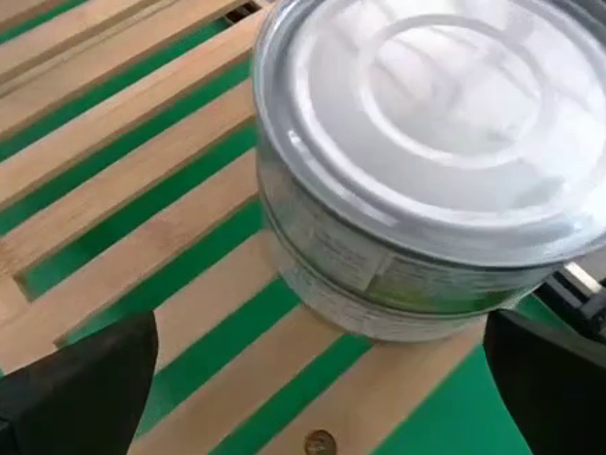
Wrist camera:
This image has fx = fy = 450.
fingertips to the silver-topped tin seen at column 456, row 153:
5 centimeters
